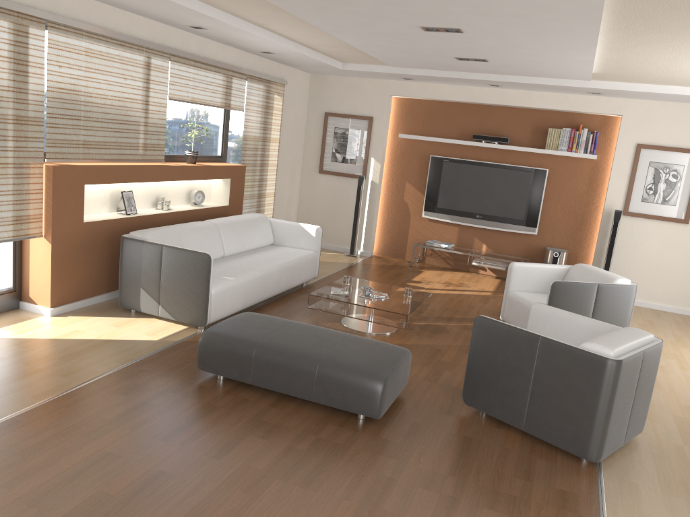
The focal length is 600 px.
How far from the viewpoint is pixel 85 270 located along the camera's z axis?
5075 mm

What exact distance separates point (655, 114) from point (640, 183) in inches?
32.9

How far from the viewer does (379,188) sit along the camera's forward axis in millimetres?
8621

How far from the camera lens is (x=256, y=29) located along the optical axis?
5.62 meters

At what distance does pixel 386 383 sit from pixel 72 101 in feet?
11.0

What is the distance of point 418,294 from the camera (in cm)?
562

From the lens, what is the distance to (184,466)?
9.63ft

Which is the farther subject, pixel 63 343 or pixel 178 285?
pixel 178 285

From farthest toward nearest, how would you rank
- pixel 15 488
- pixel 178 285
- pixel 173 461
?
pixel 178 285 > pixel 173 461 > pixel 15 488

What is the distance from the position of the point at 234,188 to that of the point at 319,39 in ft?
6.73

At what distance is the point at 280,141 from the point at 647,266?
5.02 m

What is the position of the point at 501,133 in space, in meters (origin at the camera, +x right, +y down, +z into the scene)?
(2.12, -1.69, 8.09)

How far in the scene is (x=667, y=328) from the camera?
21.7 feet

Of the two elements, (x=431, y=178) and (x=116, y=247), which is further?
(x=431, y=178)

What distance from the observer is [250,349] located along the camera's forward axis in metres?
3.76

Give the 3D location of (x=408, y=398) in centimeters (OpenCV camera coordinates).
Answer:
(43, 94, 401)

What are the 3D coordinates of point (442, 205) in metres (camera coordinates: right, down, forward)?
(1.37, -0.75, 8.43)

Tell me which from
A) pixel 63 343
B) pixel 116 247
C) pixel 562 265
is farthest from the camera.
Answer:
pixel 562 265

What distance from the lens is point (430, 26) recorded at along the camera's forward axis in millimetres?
4305

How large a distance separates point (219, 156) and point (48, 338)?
11.5ft

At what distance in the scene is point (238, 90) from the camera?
695cm

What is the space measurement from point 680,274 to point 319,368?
5.70 m

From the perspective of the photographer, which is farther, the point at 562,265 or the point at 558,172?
the point at 558,172
